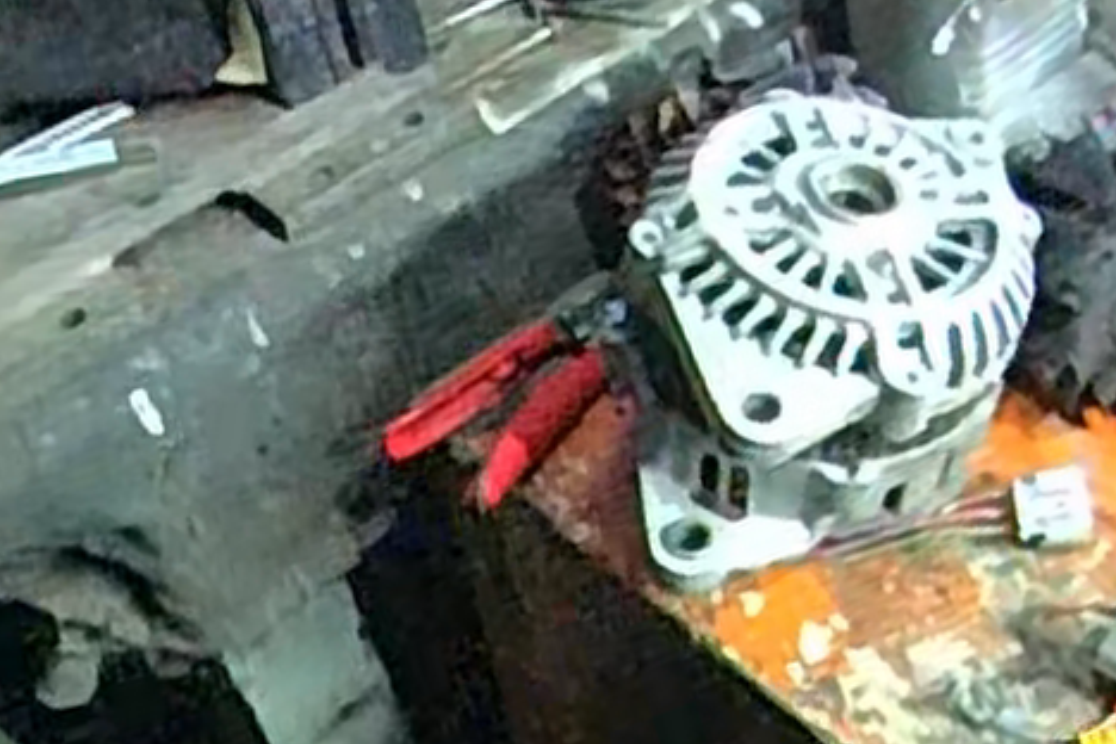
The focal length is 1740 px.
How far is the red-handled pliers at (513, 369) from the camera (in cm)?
71.0
